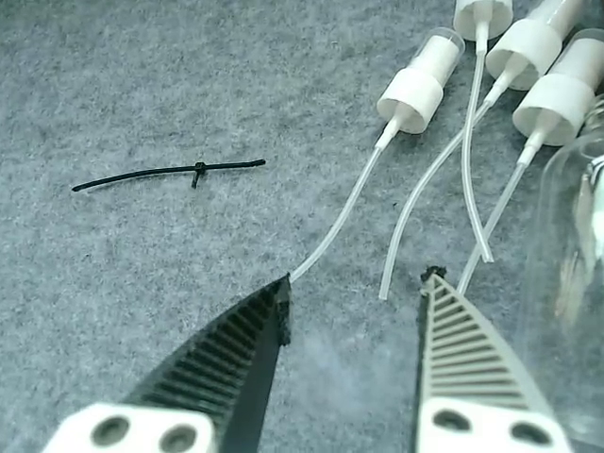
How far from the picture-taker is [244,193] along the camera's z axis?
205mm

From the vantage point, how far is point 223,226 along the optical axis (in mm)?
203

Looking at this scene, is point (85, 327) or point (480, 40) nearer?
point (480, 40)

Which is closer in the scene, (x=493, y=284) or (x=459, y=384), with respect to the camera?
(x=459, y=384)

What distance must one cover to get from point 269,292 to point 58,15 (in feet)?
0.897

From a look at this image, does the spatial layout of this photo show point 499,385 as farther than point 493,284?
No

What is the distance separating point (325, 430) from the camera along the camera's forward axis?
0.542 ft

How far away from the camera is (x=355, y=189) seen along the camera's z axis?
0.553 feet

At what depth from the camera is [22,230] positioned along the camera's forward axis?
241 mm

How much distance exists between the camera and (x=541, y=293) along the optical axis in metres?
0.157

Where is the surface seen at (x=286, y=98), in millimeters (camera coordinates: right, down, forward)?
(-8, -64, 213)

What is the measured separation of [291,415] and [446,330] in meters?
0.093

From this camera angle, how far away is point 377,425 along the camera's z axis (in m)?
0.161

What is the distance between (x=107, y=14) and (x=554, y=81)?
0.257 meters

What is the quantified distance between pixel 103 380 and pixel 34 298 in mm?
64

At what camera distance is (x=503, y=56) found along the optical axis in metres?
0.169

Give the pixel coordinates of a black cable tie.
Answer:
[199, 168]

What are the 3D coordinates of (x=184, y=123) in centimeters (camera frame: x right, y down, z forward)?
(-6.2, -5.5, 22.8)
